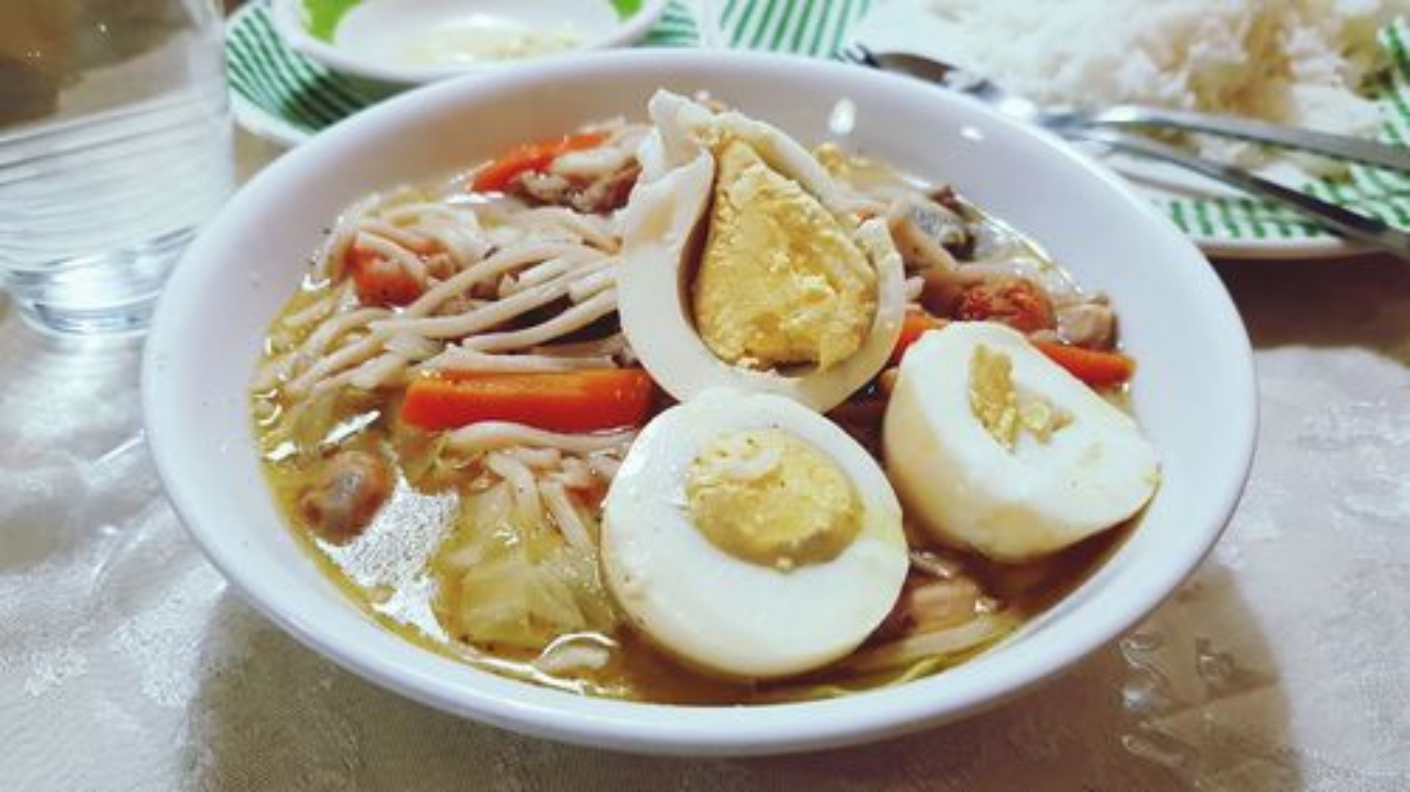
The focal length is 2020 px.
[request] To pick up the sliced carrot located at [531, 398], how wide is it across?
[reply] 0.9 centimetres
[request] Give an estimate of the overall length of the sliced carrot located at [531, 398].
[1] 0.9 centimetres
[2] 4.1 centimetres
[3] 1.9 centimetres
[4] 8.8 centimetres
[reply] [2]
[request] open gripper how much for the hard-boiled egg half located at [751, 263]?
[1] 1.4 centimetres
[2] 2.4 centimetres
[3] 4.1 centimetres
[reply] [3]
